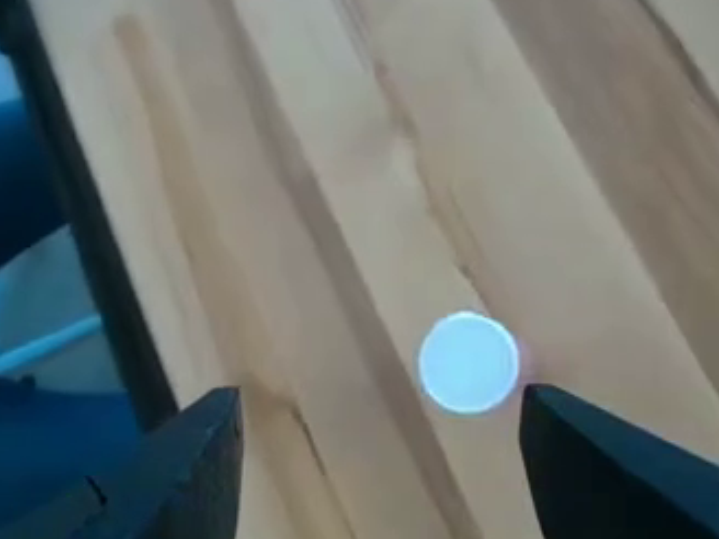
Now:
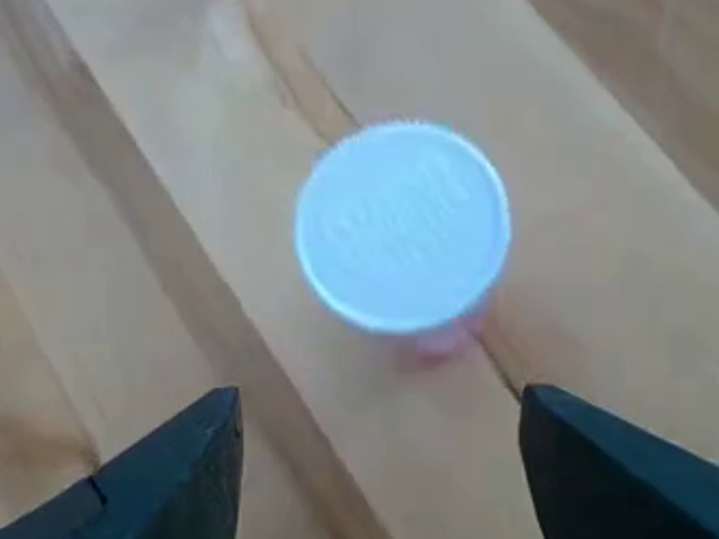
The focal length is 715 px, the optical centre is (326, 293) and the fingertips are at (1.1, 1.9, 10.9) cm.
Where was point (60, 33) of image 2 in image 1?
[301, 153]
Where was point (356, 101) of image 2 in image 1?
[478, 229]
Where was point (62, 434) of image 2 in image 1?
[282, 394]
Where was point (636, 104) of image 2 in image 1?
[648, 258]
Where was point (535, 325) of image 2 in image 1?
[560, 377]
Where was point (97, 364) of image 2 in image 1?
[304, 357]
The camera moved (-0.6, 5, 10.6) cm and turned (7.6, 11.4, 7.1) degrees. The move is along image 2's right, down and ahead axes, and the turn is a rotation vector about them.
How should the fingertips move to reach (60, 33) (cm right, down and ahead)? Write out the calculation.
Same point in image 1: (301, 153)
Lens distortion: small
With the camera's turn undone = (301, 153) rotated by (-7.6, -11.4, -7.1) degrees = (146, 260)
Disparity in y = 260 − 33 = 227 px
Pixels from centre = 260 − 293 = -33 px
Depth = (focal length × move down − pixels from centre × move ahead) / disparity = (715 × 5 − (-33) × 10.6) / 227 = (3575 − (-349.8)) / 227 = 3924.8 / 227 = 17.3 cm
Right of the camera = (x − centre x) × depth / focal length = (60 − 326) × 17.3 / 715 = -6.4 cm
Down from the camera = (y − centre y) × depth / focal length = (33 − 293) × 17.3 / 715 = -6.3 cm
From the fingertips = (right, down, depth) − fingertips = (-6.4, -6.3, 17.3) − (1.1, 1.9, 10.9) = (-7.5, -8.2, 6.4) cm
Between the fingers? no
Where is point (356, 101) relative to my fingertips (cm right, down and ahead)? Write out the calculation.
Same point in image 1: (478, 229)
Lens distortion: small
With the camera's turn undone = (478, 229) rotated by (-7.6, -11.4, -7.1) degrees = (330, 315)
Disparity in y = 315 − 101 = 214 px
Pixels from centre = 315 − 293 = 22 px
Depth = (focal length × move down − pixels from centre × move ahead) / disparity = (715 × 5 − 22 × 10.6) / 214 = (3575 − 233.2) / 214 = 3341.8 / 214 = 15.6 cm
Right of the camera = (x − centre x) × depth / focal length = (356 − 326) × 15.6 / 715 = 0.7 cm
Down from the camera = (y − centre y) × depth / focal length = (101 − 293) × 15.6 / 715 = -4.2 cm
From the fingertips = (right, down, depth) − fingertips = (0.7, -4.2, 15.6) − (1.1, 1.9, 10.9) = (-0.4, -6.1, 4.7) cm
Between the fingers? no
